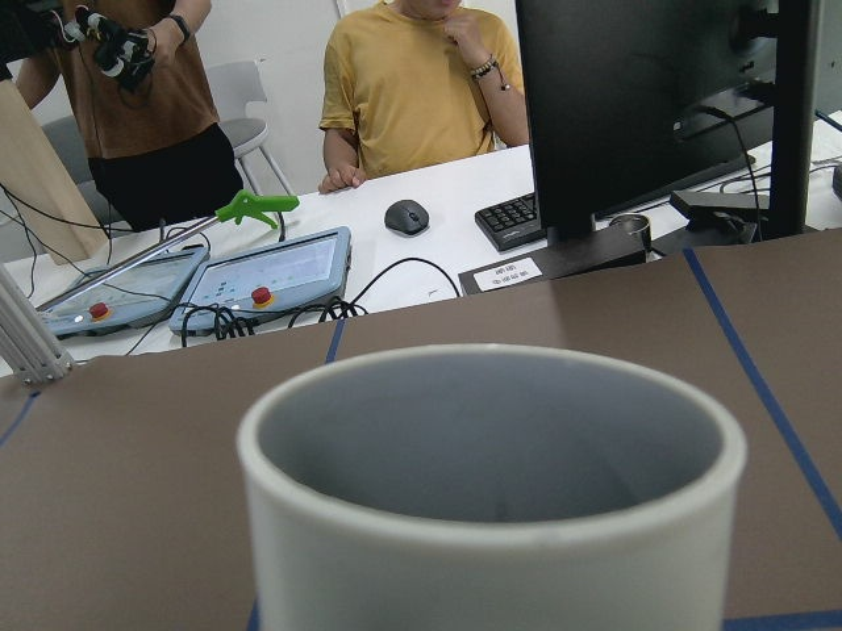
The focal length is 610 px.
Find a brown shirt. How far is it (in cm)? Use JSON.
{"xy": [171, 108], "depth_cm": 164.4}
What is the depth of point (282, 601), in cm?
8.2
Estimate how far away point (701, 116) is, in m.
0.71
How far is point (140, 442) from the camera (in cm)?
64.1
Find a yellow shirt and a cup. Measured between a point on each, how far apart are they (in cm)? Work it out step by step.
Yellow shirt: at (401, 88), depth ≈ 149.8 cm
Cup: at (463, 487), depth ≈ 12.4 cm
Gap in the image plane ≈ 59.2 cm
Depth gap = 149.8 − 12.4 = 137.4 cm
Total distance = √(gap in the image plane² + depth gap²) = √(59.2² + 137.4²) = 149.6 cm
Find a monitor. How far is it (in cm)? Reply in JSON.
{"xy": [626, 78], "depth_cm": 64.9}
